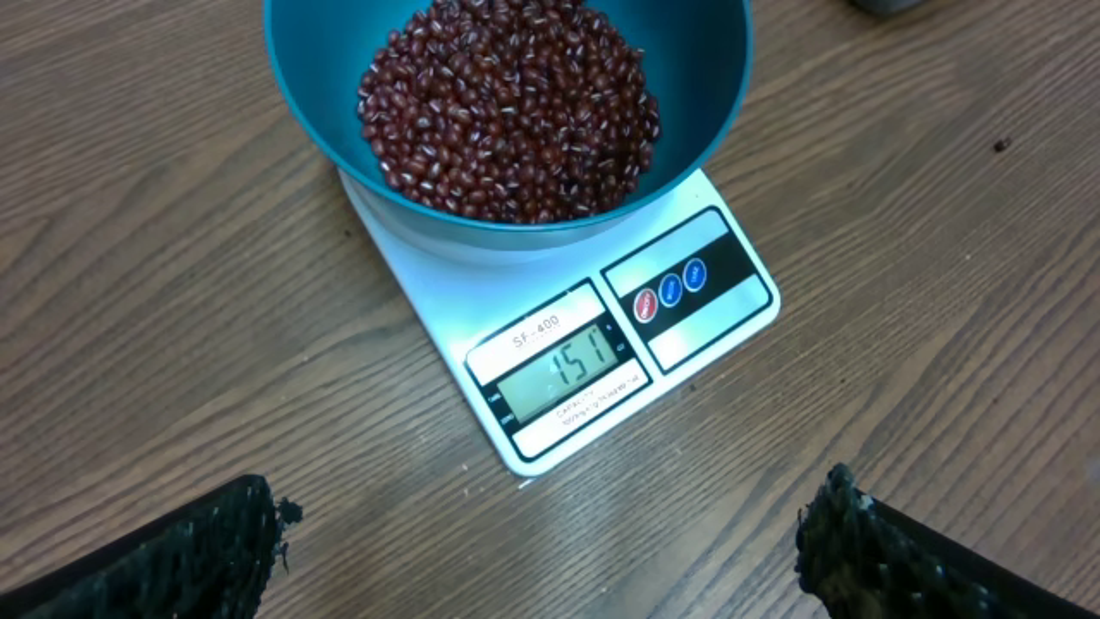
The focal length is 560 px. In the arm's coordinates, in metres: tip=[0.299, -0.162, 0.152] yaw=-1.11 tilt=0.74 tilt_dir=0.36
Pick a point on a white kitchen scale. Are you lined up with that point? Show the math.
White kitchen scale: at (574, 327)
Where the gripper would land if lowered straight down: (516, 487)
Error right in the picture ≈ 0.023 m
Error up in the picture ≈ 0.069 m
Picture right, in the arm's axes = (cos(yaw), sin(yaw)) = (cos(-1.11), sin(-1.11)) = (0.445, -0.896)
Picture up, in the arm's axes = (-sin(yaw), cos(yaw)) = (0.896, 0.445)
Move = error right × picture right + error up × picture up = 0.023 × (0.445, -0.896) + 0.069 × (0.896, 0.445) = (0.072, 0.010) m
Goal = tip + move = (0.299, -0.162) + (0.072, 0.010) = (0.371, -0.152) m
Length of the move = √(0.072² + 0.010²) = 0.073 m
Lined up (within 0.02 m)? 0.073 ≥ 0.02, so no
